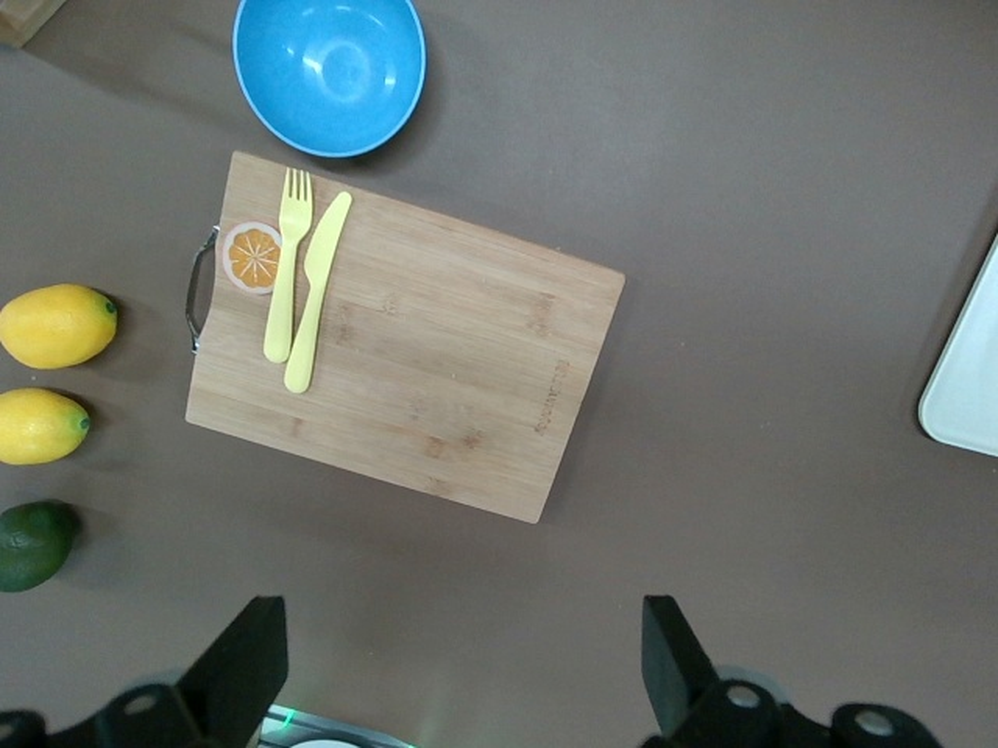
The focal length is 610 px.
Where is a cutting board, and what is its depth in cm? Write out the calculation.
Pixel: (404, 335)
Endpoints: (190, 279), (580, 401)
Span in the image = √((580 − 190)² + (401 − 279)²) = 409 px
Real span ≈ 35.0 cm
Depth = focal length × real span ÷ span in the image = 610 × 35.0 ÷ 409 = 52.2 cm
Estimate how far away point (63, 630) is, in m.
0.608
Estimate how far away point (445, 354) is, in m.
0.514
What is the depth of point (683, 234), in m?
0.501
